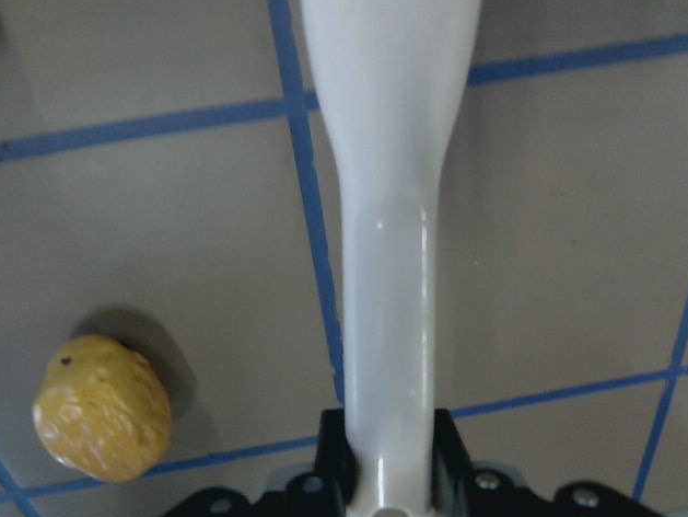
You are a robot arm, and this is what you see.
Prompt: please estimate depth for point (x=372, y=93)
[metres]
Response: Somewhere near 0.114 metres.

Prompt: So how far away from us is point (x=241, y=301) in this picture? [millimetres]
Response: Roughly 302 millimetres.

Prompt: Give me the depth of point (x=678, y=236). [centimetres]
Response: That's 31.5 centimetres.

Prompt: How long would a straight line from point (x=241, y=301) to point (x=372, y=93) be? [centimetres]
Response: They're about 21.0 centimetres apart.

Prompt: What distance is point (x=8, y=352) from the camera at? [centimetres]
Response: I'd say 30.3 centimetres.

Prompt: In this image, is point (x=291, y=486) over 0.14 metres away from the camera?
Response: no

